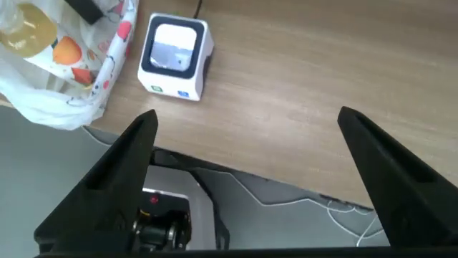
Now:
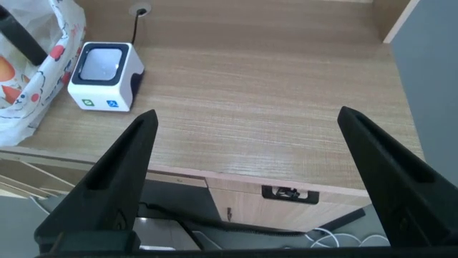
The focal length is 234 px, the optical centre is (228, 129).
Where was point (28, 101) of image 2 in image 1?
[101, 90]
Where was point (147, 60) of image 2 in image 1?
[215, 31]
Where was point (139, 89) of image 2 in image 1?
[208, 73]
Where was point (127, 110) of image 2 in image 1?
[198, 99]
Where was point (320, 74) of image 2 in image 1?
[414, 73]
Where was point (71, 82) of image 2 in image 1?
[141, 68]
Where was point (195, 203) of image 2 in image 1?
hidden
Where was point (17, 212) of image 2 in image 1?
[68, 137]
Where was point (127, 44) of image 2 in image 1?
[201, 23]
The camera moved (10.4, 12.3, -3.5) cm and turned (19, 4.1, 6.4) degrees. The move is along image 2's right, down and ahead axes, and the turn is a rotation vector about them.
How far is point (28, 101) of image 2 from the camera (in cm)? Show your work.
Same point in image 1: (101, 90)
Lens distortion: small
Without the rotation = (101, 90) rotated by (-19, -4.1, -6.4) degrees = (78, 184)
Disparity in y = 184 − 101 = 83 px
Pixels from centre = 184 − 129 = 55 px
Depth = (focal length × move down − pixels from centre × move ahead) ÷ disparity = (234 × 12.3 − 55 × (-3.5)) ÷ 83 = (2878.2 − (-192.5)) ÷ 83 = 3070.7 ÷ 83 = 37.0 cm
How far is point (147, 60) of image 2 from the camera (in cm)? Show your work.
Same point in image 1: (215, 31)
Lens distortion: small
Without the rotation = (215, 31) rotated by (-19, -4.1, -6.4) degrees = (194, 116)
Disparity in y = 116 − 60 = 56 px
Pixels from centre = 116 − 129 = -13 px
Depth = (focal length × move down − pixels from centre × move ahead) ÷ disparity = (234 × 12.3 − (-13) × (-3.5)) ÷ 56 = (2878.2 − 45.5) ÷ 56 = 2832.7 ÷ 56 = 50.6 cm
